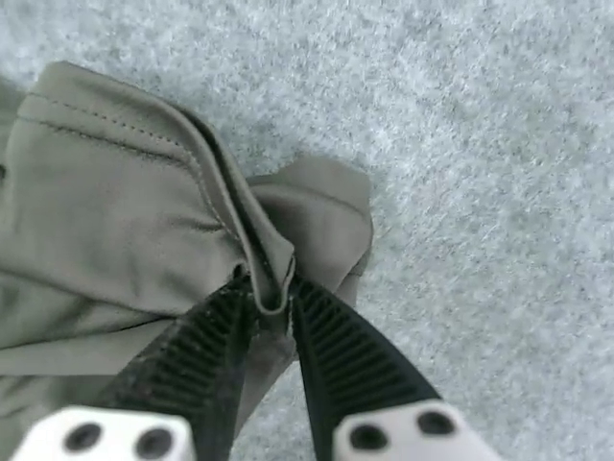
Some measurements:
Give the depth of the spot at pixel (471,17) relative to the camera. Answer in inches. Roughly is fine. 6 inches
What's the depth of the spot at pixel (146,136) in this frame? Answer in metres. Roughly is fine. 0.14 metres
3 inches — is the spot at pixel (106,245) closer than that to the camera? no
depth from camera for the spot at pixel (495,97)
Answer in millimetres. 161 millimetres
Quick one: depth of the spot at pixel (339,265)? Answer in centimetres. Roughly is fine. 15 centimetres
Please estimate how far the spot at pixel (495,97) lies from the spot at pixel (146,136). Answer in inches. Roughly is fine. 5 inches
